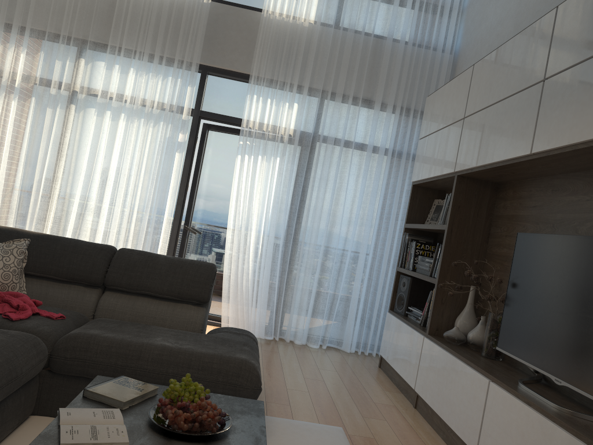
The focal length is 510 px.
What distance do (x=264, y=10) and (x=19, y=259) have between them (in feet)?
10.4

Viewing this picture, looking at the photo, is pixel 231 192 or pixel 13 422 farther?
pixel 231 192

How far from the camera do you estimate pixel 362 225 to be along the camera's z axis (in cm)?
499

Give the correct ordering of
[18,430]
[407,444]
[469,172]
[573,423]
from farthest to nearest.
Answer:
[469,172] → [407,444] → [18,430] → [573,423]

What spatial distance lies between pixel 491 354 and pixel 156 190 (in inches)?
128

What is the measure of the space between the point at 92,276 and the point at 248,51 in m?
2.85

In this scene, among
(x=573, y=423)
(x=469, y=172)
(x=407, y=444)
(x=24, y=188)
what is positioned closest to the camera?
(x=573, y=423)

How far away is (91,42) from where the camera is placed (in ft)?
15.5

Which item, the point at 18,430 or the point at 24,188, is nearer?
the point at 18,430

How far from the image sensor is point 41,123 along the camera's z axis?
4757mm

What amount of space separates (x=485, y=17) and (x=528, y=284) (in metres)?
2.78

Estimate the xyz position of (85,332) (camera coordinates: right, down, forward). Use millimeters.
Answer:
(-1015, 529, 2475)

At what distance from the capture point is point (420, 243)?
14.1ft

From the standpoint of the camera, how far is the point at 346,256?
16.1ft

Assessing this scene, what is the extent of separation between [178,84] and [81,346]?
314 cm

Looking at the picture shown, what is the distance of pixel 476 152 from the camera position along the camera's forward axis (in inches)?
131

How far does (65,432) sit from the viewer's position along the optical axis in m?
1.53

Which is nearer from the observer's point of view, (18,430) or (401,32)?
(18,430)

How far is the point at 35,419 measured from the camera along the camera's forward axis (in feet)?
7.75

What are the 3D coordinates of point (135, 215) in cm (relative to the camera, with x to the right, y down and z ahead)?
(-149, -6, 473)

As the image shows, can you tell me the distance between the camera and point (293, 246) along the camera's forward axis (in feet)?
16.4

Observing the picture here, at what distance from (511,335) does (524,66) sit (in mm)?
1513

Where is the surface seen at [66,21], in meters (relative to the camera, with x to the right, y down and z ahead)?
(-2.09, -1.82, 4.66)
